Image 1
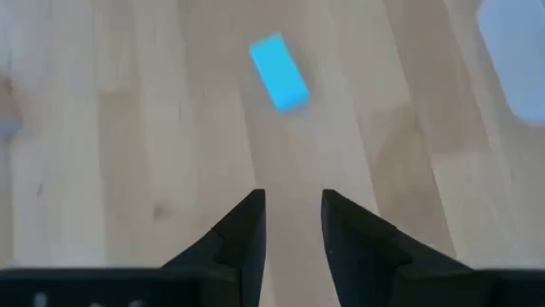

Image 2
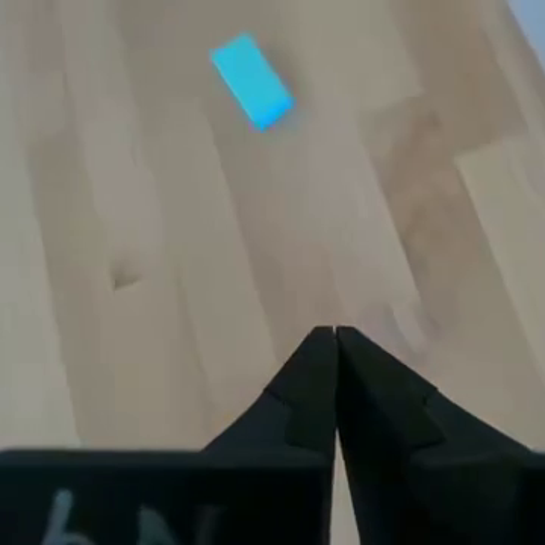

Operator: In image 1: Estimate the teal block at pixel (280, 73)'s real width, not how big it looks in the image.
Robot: 0.03 m
